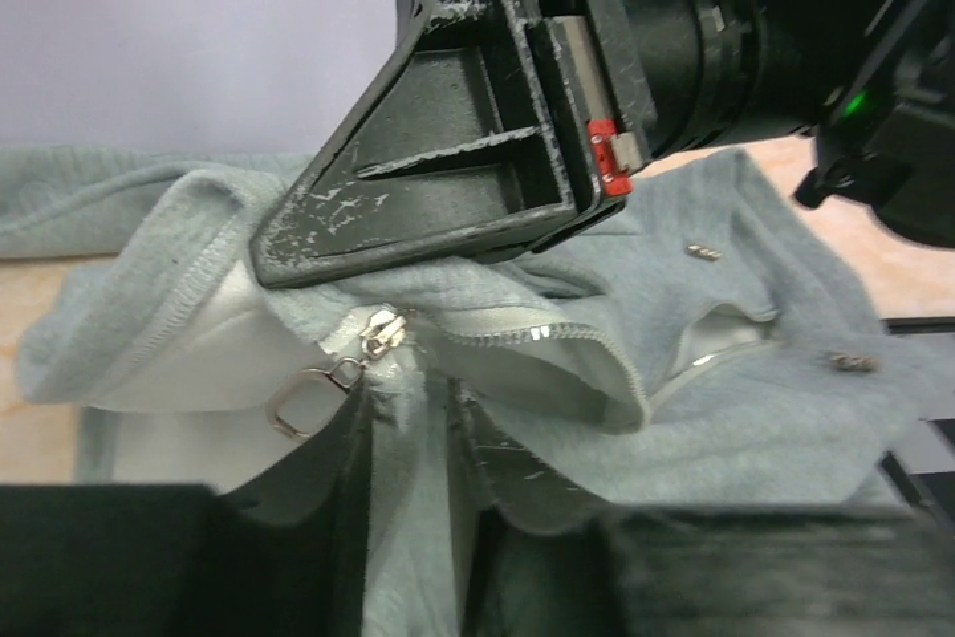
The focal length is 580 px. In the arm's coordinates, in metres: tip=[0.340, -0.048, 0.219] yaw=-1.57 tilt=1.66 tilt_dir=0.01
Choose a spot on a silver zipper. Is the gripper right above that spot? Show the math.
Silver zipper: at (382, 335)
Where the gripper would land: (414, 392)
Offset right in the image: about -0.008 m
Offset up in the image: about 0.005 m
Image right, in the arm's axes = (cos(yaw), sin(yaw)) = (cos(-1.57), sin(-1.57)) = (0.001, -1.000)
Image up, in the arm's axes = (-sin(yaw), cos(yaw)) = (1.000, 0.001)
Move = offset right * image right + offset up * image up = -0.008 * (0.001, -1.000) + 0.005 * (1.000, 0.001) = (0.005, 0.008) m
Goal = tip + move = (0.340, -0.048) + (0.005, 0.008) = (0.345, -0.040) m
Length of the move = sqrt(0.005^2 + 0.008^2) = 0.009 m
Lined up (within 0.02 m)? 0.009 < 0.02, so yes
